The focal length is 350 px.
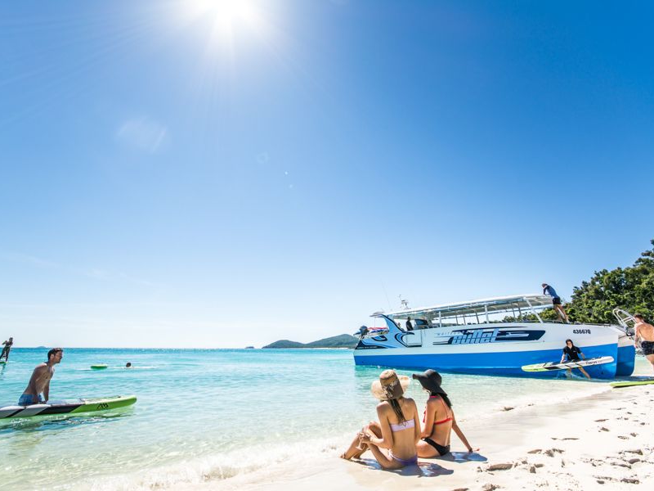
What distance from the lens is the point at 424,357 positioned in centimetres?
2199

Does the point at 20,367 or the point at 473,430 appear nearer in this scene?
the point at 473,430

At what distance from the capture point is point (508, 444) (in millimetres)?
5396

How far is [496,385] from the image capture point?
49.2 feet

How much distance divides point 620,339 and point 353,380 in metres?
11.7

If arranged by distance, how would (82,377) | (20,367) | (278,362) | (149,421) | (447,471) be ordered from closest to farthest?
1. (447,471)
2. (149,421)
3. (82,377)
4. (20,367)
5. (278,362)

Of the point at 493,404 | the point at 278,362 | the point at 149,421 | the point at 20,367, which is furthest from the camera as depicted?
the point at 278,362

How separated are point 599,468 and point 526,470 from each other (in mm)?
783

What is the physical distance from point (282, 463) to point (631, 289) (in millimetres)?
56242

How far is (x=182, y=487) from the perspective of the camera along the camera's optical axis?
14.6 feet

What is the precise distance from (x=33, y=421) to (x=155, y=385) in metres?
9.13

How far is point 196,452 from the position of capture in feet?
20.6

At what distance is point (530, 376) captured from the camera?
17479mm

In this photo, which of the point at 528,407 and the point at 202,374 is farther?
the point at 202,374

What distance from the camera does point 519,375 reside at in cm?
1789

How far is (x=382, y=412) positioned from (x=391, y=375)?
1.72ft

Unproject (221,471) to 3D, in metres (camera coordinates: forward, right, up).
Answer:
(5.02, -1.54, -3.27)

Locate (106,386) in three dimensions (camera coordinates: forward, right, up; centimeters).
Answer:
(1671, -1078, -691)

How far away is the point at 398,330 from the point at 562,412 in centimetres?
1598

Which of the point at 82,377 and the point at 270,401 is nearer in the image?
the point at 270,401

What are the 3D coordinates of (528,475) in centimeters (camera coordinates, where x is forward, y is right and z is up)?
(385, 213, -244)

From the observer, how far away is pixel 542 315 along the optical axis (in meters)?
52.0

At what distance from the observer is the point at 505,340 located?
60.3 ft
